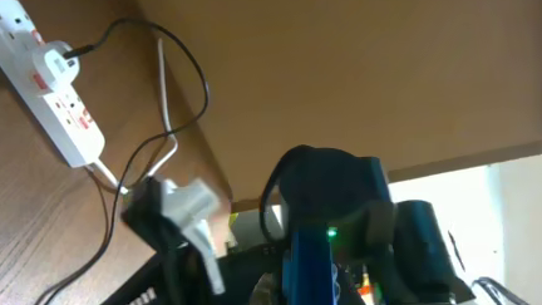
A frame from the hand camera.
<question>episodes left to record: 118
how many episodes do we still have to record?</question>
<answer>There are 118 episodes left to record.</answer>
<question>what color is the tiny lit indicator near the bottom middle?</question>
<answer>green</answer>
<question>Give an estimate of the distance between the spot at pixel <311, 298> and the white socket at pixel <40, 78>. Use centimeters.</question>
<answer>roughly 47.2 cm</answer>
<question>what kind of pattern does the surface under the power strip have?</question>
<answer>wood grain</answer>
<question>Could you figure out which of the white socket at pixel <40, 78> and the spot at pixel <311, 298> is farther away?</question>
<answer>The farther one is the white socket.</answer>
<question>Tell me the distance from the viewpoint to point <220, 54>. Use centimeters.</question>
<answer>Its depth is about 86.8 cm.</answer>
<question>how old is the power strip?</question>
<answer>I can't tell the power strip's age from a photo.</answer>
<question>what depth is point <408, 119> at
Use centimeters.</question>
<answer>Estimated at 88.9 cm.</answer>
